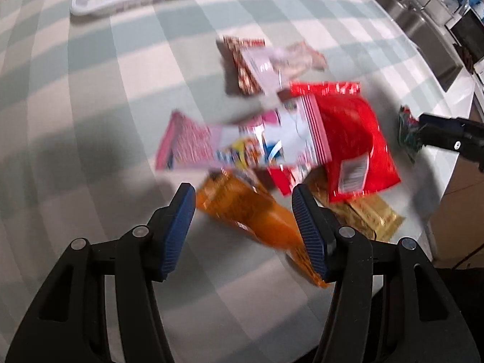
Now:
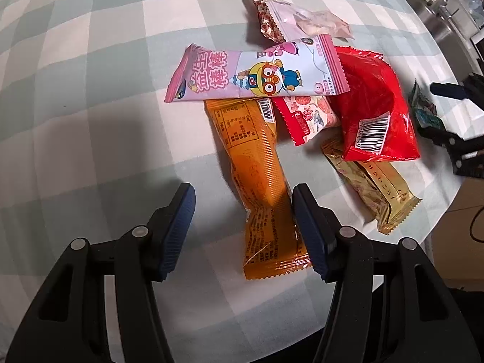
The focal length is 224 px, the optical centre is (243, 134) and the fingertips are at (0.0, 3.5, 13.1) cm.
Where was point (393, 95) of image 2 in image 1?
[371, 134]
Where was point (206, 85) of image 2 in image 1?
[192, 159]
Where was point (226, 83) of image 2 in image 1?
[211, 158]
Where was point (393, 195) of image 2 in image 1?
[377, 222]
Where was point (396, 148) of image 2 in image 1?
[377, 182]
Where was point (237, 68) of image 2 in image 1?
[220, 143]
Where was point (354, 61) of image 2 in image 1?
[332, 104]
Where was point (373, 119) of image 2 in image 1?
[354, 161]
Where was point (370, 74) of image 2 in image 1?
[348, 116]
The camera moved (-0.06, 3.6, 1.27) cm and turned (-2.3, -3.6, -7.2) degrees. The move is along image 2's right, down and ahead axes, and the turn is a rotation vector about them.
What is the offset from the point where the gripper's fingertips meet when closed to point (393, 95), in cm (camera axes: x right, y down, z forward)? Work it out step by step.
In image 1: (371, 134)
Lens distortion: too large to triangulate
Depth by eye: about 13.9 cm
Right of the camera: about 11.4 cm
Down from the camera: about -2.9 cm
From the fingertips = (right, down, depth) - fingertips = (11.4, -2.9, 13.9) - (0.0, 3.5, 13.1) = (11.4, -6.4, 0.8) cm
Is that point where the fingertips would close? no
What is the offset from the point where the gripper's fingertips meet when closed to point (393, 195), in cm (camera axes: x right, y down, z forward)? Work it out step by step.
In image 1: (377, 222)
Lens distortion: too large to triangulate
Depth by eye: about 14.5 cm
Right of the camera: about 12.1 cm
Down from the camera: about 4.9 cm
From the fingertips = (right, down, depth) - fingertips = (12.1, 4.9, 14.5) - (0.0, 3.5, 13.1) = (12.1, 1.4, 1.4) cm
Is that point where the fingertips would close? no
